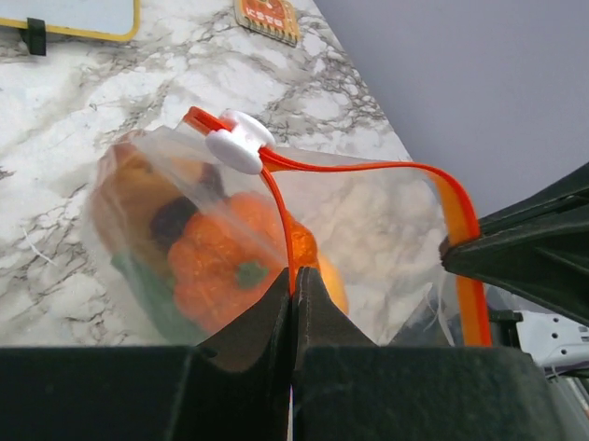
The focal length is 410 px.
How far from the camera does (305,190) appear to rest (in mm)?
544

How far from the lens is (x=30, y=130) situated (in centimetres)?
37.7

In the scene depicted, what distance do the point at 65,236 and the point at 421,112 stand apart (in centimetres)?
59.3

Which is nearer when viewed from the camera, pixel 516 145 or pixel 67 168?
pixel 67 168

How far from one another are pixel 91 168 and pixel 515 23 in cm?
59.2

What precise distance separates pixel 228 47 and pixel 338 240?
30.1 cm

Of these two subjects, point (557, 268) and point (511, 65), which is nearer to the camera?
point (557, 268)

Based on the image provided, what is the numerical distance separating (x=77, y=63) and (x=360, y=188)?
0.390 m

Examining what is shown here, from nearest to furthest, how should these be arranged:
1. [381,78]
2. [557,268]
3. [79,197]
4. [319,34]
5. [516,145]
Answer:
[557,268] → [79,197] → [516,145] → [319,34] → [381,78]

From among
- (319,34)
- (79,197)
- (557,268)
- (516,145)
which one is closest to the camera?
(557,268)

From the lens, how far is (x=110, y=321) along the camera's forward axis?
0.358m

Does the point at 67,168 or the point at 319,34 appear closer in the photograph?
the point at 67,168

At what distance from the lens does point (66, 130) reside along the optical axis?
0.395 meters

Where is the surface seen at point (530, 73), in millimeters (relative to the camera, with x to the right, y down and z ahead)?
(352, -220, 581)

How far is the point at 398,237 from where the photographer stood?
24.43 inches

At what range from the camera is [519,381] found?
31 mm

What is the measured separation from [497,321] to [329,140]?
337 millimetres

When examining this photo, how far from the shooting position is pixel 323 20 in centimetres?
71.2

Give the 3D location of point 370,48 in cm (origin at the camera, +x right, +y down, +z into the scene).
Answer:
(13.8, -31.2, 72.9)

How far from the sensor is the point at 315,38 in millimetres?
676

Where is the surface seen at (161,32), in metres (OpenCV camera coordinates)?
(-0.161, -0.228, 0.499)

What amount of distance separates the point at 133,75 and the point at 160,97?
35 mm

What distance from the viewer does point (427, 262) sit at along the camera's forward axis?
2.112ft
